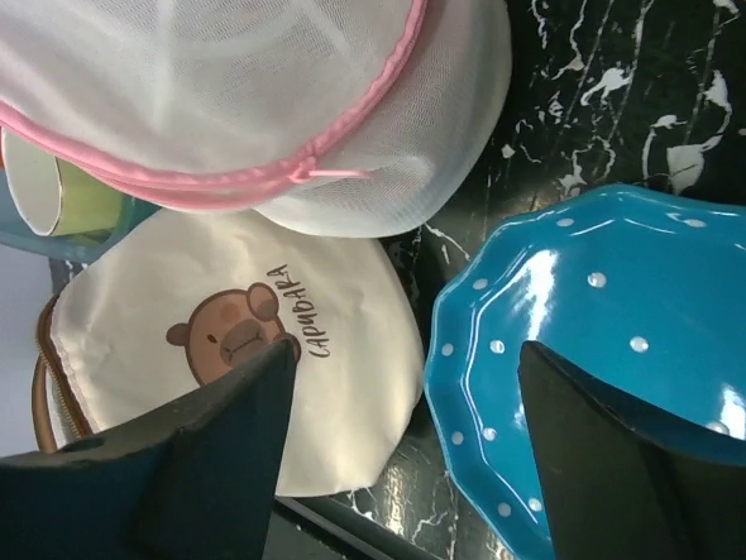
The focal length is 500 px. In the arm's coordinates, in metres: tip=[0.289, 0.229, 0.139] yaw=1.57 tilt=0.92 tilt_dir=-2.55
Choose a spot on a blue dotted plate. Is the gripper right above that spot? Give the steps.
Blue dotted plate: pixel (675, 297)
Where the gripper would land: (543, 299)
Error right in the picture ≈ 0.056 m
Error up in the picture ≈ 0.006 m
Picture right, in the arm's axes = (cos(yaw), sin(yaw)) = (cos(1.57), sin(1.57)) = (0.001, 1.000)
Picture up, in the arm's axes = (-sin(yaw), cos(yaw)) = (-1.000, 0.001)
Move = error right · picture right + error up · picture up = 0.056 · (0.001, 1.000) + 0.006 · (-1.000, 0.001) = (-0.006, 0.056) m
New position = tip + move = (0.289, 0.229) + (-0.006, 0.056) = (0.283, 0.285) m
Length of the move = √((-0.006)² + 0.056²) = 0.056 m
Lined up (within 0.02 m)? 0.056 ≥ 0.02, so no
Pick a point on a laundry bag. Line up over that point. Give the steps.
Laundry bag: pixel (342, 97)
Where the gripper would land: (543, 299)
Error right in the picture ≈ -0.029 m
Error up in the picture ≈ 0.078 m
Picture right, in the arm's axes = (cos(yaw), sin(yaw)) = (cos(1.57), sin(1.57)) = (0.001, 1.000)
Picture up, in the arm's axes = (-sin(yaw), cos(yaw)) = (-1.000, 0.001)
Move = error right · picture right + error up · picture up = -0.029 · (0.001, 1.000) + 0.078 · (-1.000, 0.001) = (-0.078, -0.029) m
New position = tip + move = (0.289, 0.229) + (-0.078, -0.029) = (0.211, 0.200) m
Length of the move = √((-0.078)² + (-0.029)²) = 0.083 m
Lined up before the move (within 0.02 m)? 0.083 ≥ 0.02, so no
